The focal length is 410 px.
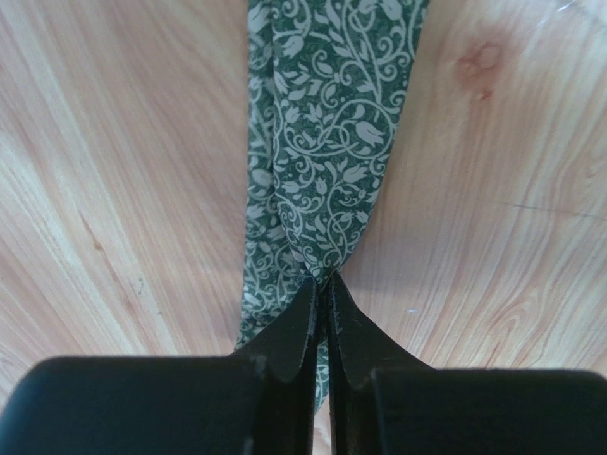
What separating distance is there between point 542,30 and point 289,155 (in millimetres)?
68

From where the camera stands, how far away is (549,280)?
13.3 cm

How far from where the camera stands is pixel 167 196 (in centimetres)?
14.8

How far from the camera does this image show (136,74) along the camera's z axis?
120 millimetres

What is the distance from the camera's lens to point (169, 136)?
131 mm

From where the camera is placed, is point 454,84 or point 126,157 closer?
point 454,84

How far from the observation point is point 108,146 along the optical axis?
13.9 centimetres

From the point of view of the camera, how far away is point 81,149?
0.467 feet

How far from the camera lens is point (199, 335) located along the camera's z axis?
0.205 m

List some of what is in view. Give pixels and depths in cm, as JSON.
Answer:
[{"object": "bunched cloth", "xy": [325, 142], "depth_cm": 11.3}]

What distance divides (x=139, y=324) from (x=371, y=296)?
123mm

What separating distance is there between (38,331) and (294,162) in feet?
0.684

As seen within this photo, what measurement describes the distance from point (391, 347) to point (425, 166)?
2.24 inches

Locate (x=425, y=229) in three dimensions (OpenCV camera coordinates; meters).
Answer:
(0.040, 0.001, 0.131)

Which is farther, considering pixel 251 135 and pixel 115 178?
pixel 115 178

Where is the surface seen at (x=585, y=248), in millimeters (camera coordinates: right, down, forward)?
(88, 6, 121)

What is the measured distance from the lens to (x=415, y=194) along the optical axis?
0.406 ft

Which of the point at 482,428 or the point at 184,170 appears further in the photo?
the point at 184,170
